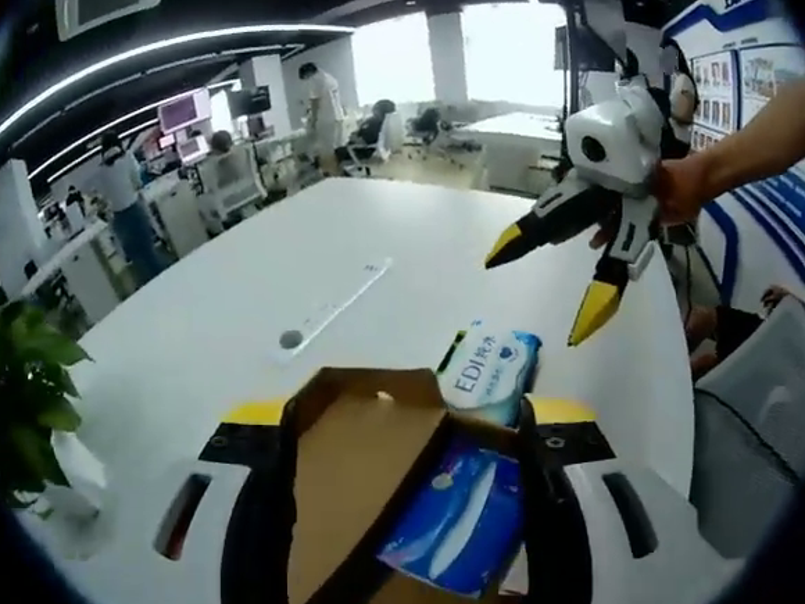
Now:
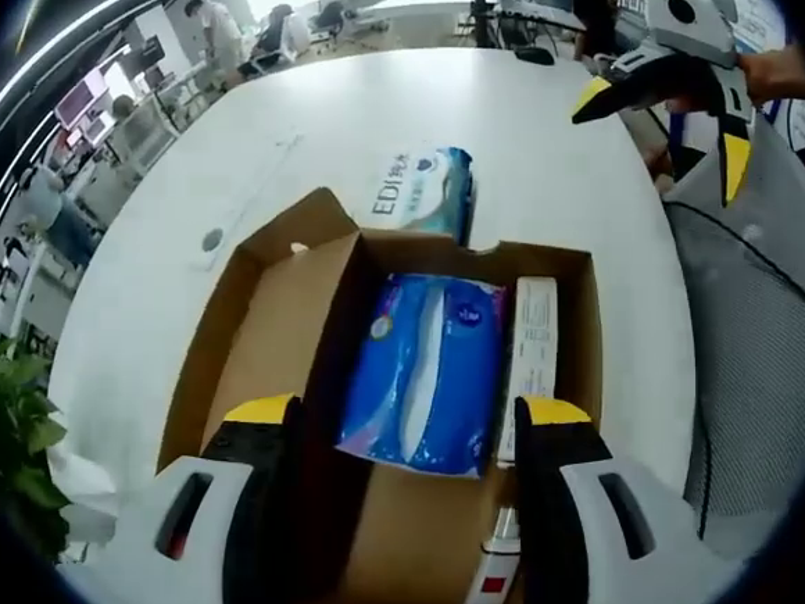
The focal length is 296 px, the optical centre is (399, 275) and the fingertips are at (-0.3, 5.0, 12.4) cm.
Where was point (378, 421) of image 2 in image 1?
[418, 547]
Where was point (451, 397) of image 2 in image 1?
[481, 543]
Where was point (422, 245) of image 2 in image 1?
[493, 432]
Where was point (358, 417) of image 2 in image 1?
[404, 541]
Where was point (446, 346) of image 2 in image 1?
[488, 506]
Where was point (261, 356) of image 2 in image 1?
[330, 474]
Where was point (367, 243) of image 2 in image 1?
[450, 420]
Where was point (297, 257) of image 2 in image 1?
[382, 404]
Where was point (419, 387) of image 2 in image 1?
[458, 530]
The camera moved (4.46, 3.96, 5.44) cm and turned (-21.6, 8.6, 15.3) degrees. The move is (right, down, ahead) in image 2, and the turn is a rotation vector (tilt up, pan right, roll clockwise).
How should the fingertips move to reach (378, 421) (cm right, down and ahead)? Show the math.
Same point in image 1: (418, 547)
Lens distortion: too large to triangulate
Estimated depth ~ 15.7 cm
Right of the camera ~ -1.3 cm
Down from the camera ~ 8.5 cm
From the fingertips = (right, down, depth) - fingertips = (-1.3, 8.5, 15.7) - (-0.3, 5.0, 12.4) = (-1.0, 3.5, 3.3) cm
If I closed now, would that point be between the fingertips? no
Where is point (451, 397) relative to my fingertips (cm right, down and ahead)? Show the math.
Same point in image 1: (481, 543)
Lens distortion: too large to triangulate
Estimated depth ~ 15.7 cm
Right of the camera ~ 3.0 cm
Down from the camera ~ 7.0 cm
From the fingertips = (right, down, depth) - fingertips = (3.0, 7.0, 15.7) - (-0.3, 5.0, 12.4) = (3.3, 2.0, 3.3) cm
If I closed now, would that point be between the fingertips? no
